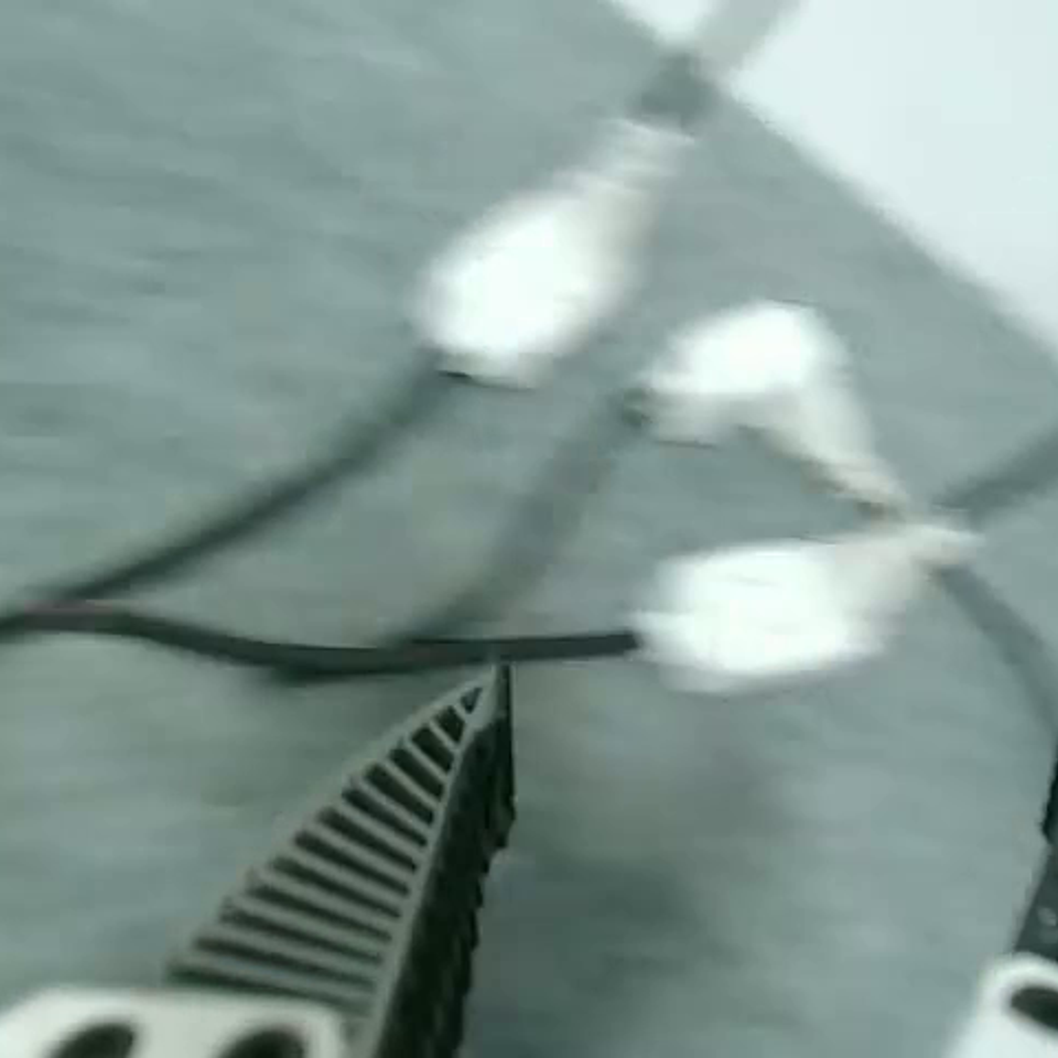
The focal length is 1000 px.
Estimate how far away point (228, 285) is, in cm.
17.4
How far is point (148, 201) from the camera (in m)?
0.17
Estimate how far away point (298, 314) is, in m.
0.18
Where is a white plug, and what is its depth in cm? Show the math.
Location: (752, 616)
Edges: (797, 540), (818, 668)
Size in pixels = sqrt((818 - 797)^2 + (668 - 540)^2) = 130 px
Real size: about 2.7 cm
Distance = focal length * real size / size in pixels = 1000 * 2.7 / 130 = 20.8 cm
